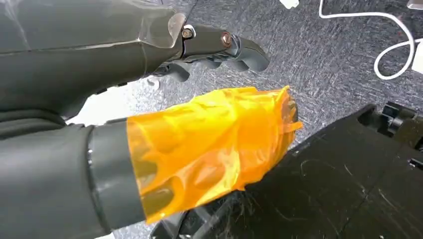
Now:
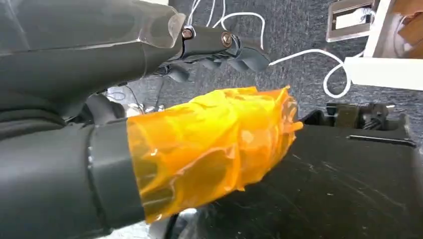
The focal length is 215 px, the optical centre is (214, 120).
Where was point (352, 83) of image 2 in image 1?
[410, 67]
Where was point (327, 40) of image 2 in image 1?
[409, 6]
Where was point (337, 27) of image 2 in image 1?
out of view
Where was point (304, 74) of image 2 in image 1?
[358, 41]
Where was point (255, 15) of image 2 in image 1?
out of view
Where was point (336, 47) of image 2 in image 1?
[414, 18]
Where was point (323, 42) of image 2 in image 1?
[401, 7]
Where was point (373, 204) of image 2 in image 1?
out of view
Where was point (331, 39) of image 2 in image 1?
[414, 6]
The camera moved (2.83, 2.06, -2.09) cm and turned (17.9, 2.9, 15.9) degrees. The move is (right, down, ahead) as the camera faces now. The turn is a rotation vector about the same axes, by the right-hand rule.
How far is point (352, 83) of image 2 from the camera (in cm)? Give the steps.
Match in image 1: (410, 67)
Lens distortion: small
Corrected for the turn = (410, 67) rotated by (-17.9, -2.9, -15.9) degrees = (370, 90)
Disparity in x = 370 - 352 = 18 px
Pixels from centre = 370 - 214 = 156 px
Depth = (focal length × move right - pixels from centre × move ahead) / disparity = (215 × 2.83 - 156 × (-2.09)) / 18 = (608.45 - (-326.04)) / 18 = 934.49 / 18 = 51.9 cm
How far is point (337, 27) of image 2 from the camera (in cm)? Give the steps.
Match in image 1: out of view, so can't triangulate
Estimated depth ≈ 54.9 cm
